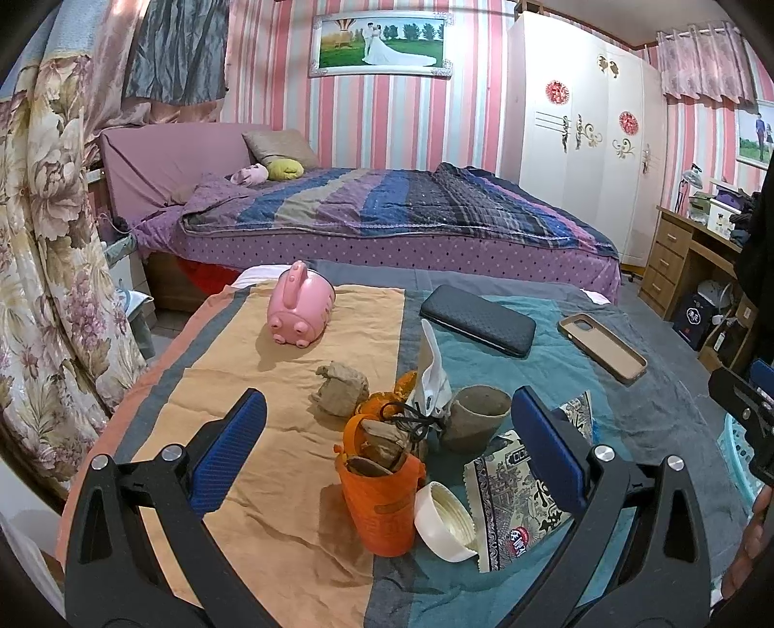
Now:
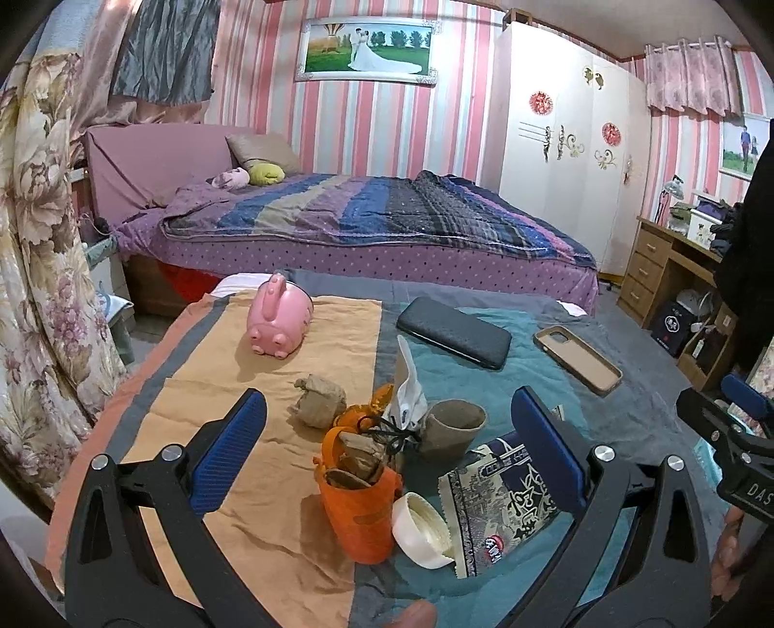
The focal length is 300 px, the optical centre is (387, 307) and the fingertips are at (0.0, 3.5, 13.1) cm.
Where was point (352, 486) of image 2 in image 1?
[374, 474]
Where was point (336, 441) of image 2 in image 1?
[358, 429]
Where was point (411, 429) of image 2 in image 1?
[435, 416]
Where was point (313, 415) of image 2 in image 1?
[334, 403]
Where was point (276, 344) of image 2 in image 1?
[298, 332]
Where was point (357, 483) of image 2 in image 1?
[379, 471]
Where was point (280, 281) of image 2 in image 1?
[301, 268]
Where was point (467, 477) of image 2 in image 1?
[493, 464]
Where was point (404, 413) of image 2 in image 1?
[428, 399]
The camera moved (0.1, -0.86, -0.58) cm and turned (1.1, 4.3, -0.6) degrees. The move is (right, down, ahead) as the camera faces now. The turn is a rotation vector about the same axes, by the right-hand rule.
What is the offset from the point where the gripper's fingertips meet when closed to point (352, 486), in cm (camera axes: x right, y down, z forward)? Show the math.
Match in image 1: (374, 474)
Lens distortion: too large to triangulate
Depth ≈ 14.7 cm
Right of the camera ≈ -2.0 cm
Down from the camera ≈ 10.1 cm
From the fingertips = (right, down, depth) - fingertips = (-2.0, 10.1, 14.7) - (0.0, 3.5, 13.1) = (-2.0, 6.6, 1.6) cm
Would closing now pinch that exact spot? no
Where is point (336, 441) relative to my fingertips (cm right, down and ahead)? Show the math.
Match in image 1: (358, 429)
Lens distortion: small
Without the rotation = (358, 429) rotated by (-1.1, -4.3, 0.6) degrees = (333, 437)
Shift in y = 437 - 441 = -4 px, too small to triangulate
Depth ≈ 21.1 cm
Right of the camera ≈ -3.9 cm
Down from the camera ≈ 10.3 cm
From the fingertips = (right, down, depth) - fingertips = (-3.9, 10.3, 21.1) - (0.0, 3.5, 13.1) = (-3.9, 6.8, 8.0) cm
Would closing now pinch that exact spot? no
